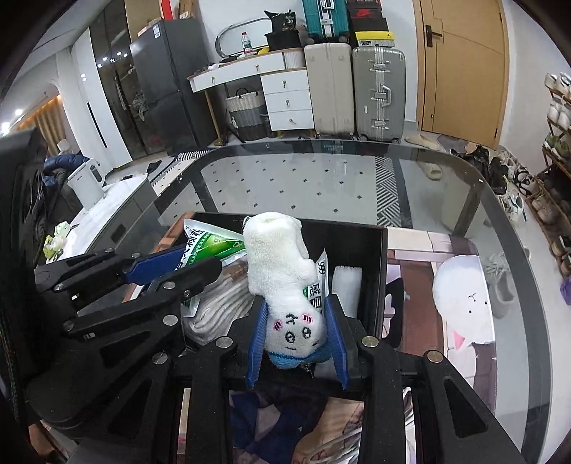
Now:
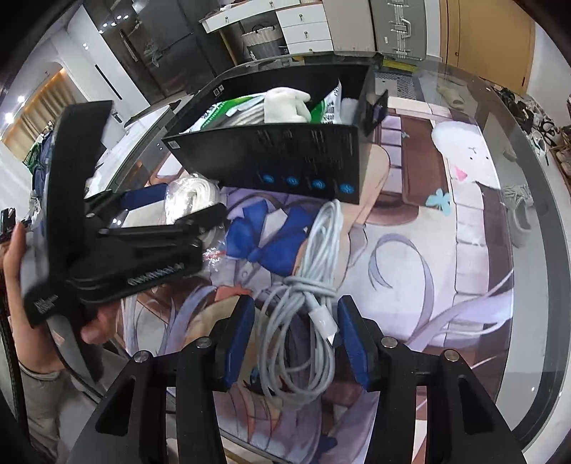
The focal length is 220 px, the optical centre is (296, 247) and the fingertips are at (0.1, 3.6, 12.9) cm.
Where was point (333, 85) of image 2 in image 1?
[318, 254]
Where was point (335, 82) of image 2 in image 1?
[320, 251]
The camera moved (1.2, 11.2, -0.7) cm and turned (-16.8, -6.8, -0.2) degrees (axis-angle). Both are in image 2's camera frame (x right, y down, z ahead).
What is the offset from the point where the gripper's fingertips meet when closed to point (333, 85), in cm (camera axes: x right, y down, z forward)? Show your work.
In image 1: (318, 254)
Lens distortion: too large to triangulate
Depth ≈ 17.3 cm
Right of the camera ≈ 3.7 cm
Down from the camera ≈ -16.1 cm
Offset = (right, down, depth) − fingertips = (3.7, -16.1, 17.3) − (0.1, 3.6, 12.9) = (3.6, -19.7, 4.4) cm
Is that point where the fingertips would close? no
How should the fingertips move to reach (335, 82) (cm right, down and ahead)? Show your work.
In image 1: (320, 251)
Lens distortion: too large to triangulate
Depth ≈ 16.9 cm
Right of the camera ≈ 3.9 cm
Down from the camera ≈ -16.3 cm
Offset = (right, down, depth) − fingertips = (3.9, -16.3, 16.9) − (0.1, 3.6, 12.9) = (3.8, -19.9, 4.0) cm
Is that point where the fingertips would close? no
